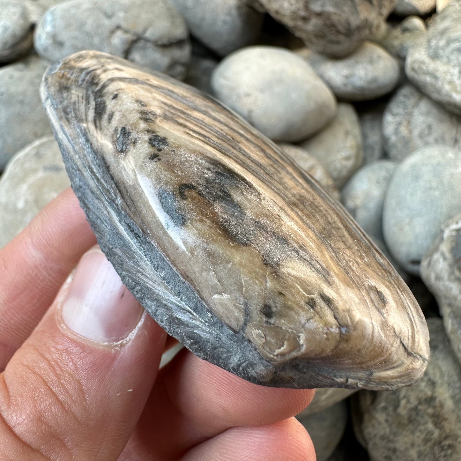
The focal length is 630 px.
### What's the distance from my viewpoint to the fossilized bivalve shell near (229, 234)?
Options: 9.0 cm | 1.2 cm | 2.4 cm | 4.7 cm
9.0 cm

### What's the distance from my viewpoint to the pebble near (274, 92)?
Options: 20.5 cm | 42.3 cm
20.5 cm

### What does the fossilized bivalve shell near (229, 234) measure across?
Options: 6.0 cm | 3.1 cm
3.1 cm

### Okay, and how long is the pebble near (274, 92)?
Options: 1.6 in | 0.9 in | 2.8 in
1.6 in

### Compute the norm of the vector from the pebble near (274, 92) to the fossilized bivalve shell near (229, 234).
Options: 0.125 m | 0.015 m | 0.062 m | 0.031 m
0.125 m

